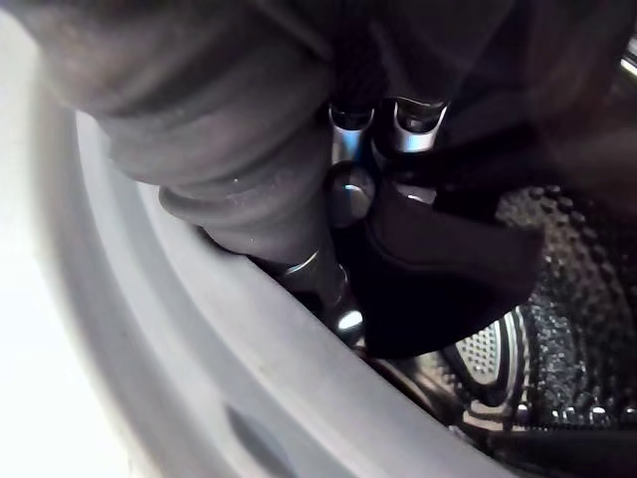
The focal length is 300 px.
> What's the camera depth reading for the spot at pixel 107,293?
[a] 11 cm [b] 6 cm [c] 1 cm [d] 3 cm
a
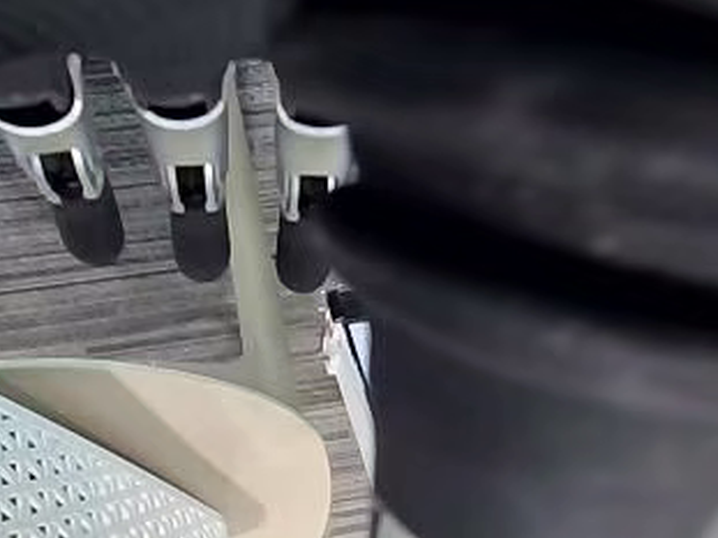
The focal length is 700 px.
> What's the camera depth reading for the spot at pixel 439,356?
[a] 3 cm [b] 7 cm [c] 4 cm [d] 11 cm
b
